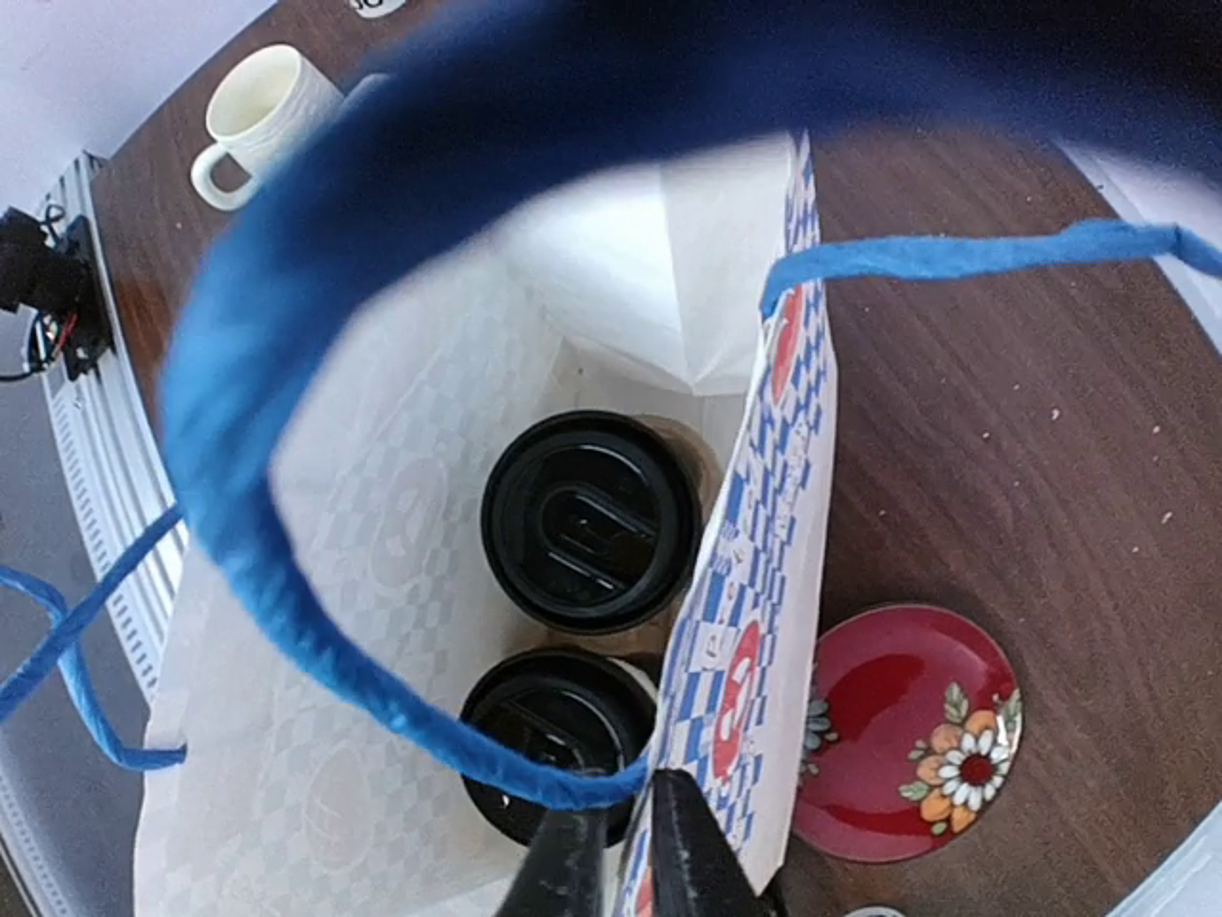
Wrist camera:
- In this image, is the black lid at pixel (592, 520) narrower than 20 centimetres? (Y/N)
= Y
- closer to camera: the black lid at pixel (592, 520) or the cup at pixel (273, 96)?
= black lid
